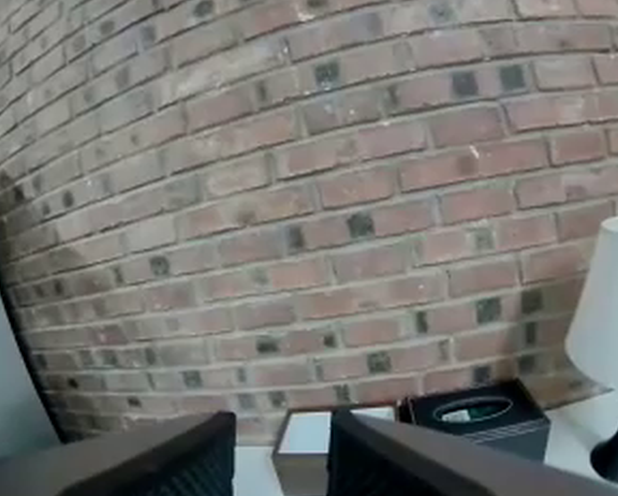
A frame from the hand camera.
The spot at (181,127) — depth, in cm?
In this image, the depth of the spot at (181,127) is roughly 51.4 cm.
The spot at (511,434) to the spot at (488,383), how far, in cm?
The direct distance between the spot at (511,434) and the spot at (488,383) works out to 13.1 cm.
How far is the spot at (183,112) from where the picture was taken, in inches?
Relative to the camera, the spot at (183,112) sits at a depth of 20.0 in.
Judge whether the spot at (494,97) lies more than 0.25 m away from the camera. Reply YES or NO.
YES
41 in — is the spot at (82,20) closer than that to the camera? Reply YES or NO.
YES
